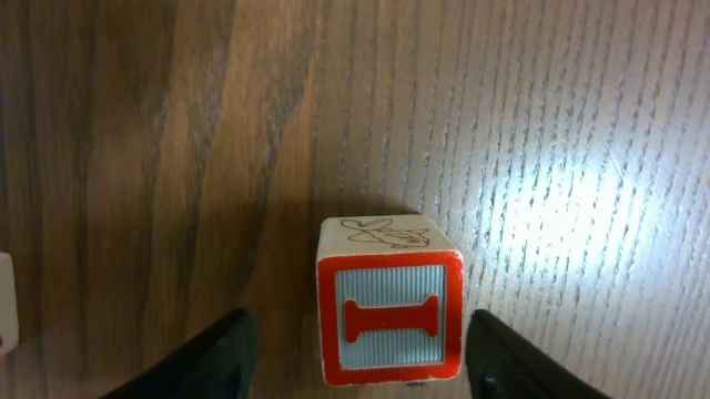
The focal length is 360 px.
1. What's the range from the camera to pixel x=210, y=41, in cm?
9.0 cm
2. am i right that pixel x=129, y=246 is further from camera than pixel x=433, y=256
yep
3. In this picture, how far from the camera is pixel x=602, y=187, in cm?
10.1 cm
4. Based on this photo, what's the distance between pixel x=129, y=246 and pixel x=602, y=187, in cm?
13.4 cm
5. Where along the depth axis is pixel x=391, y=191, counting from the camera, in cm?
9.8 cm
6. How far back from the lens is pixel x=85, y=71, in cm?
9.0 cm
